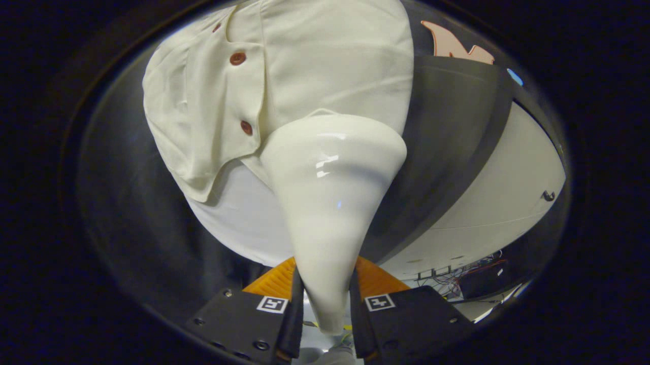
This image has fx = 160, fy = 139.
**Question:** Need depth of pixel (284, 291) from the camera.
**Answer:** 3.0 in

